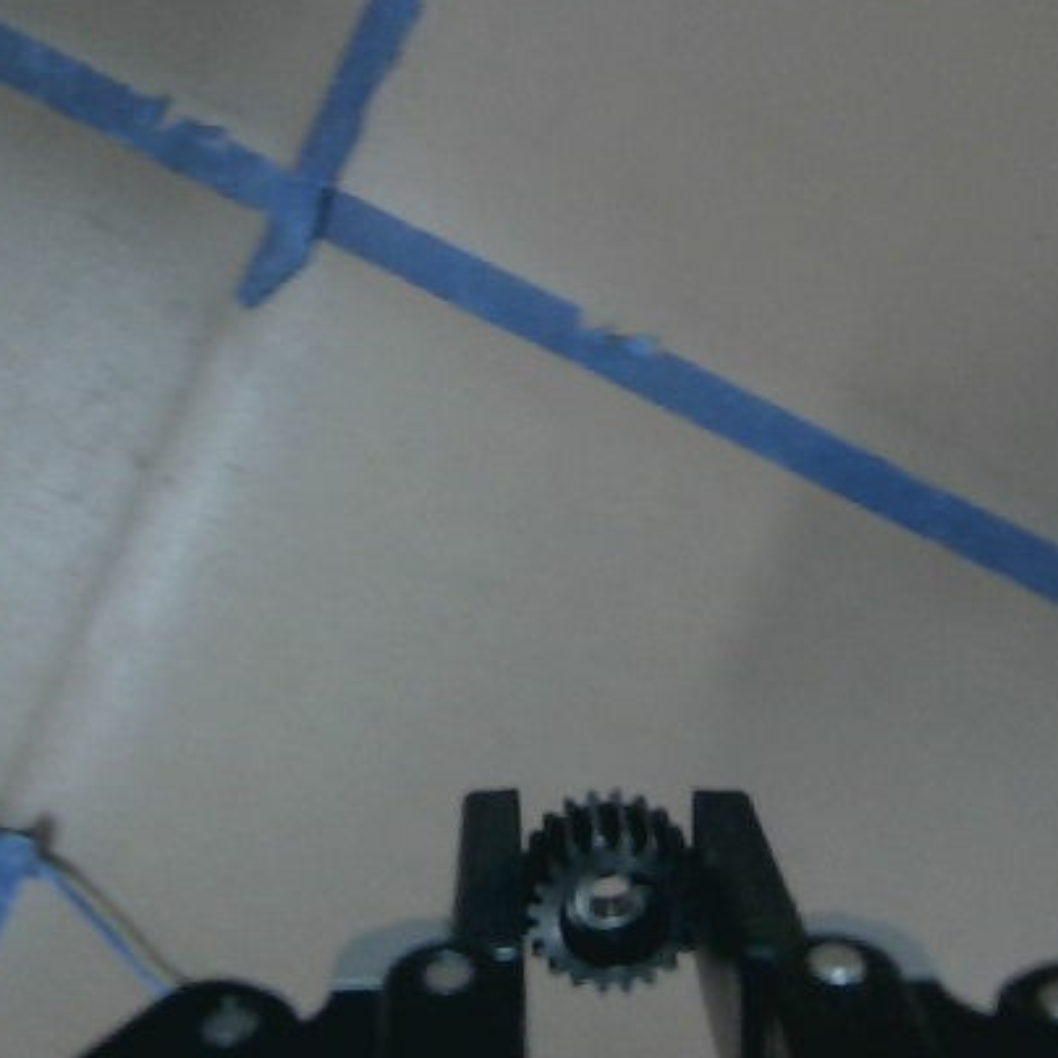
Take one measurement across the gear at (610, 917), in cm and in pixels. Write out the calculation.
Physical size ≈ 2.2 cm
Opposite edges: (606, 800), (613, 986)
Size in the image = sqrt((613 - 606)^2 + (986 - 800)^2) = 186 px
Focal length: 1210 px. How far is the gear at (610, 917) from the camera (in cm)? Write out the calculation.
Depth = focal length * physical size / size in the image = 1210 * 2.2 / 186 = 14.3 cm
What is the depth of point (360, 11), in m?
0.22
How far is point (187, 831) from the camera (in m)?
0.24
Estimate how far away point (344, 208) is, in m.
0.22
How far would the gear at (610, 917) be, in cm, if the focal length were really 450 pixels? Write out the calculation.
Depth = focal length * physical size / size in the image = 450 * 2.2 / 186 = 5.3 cm
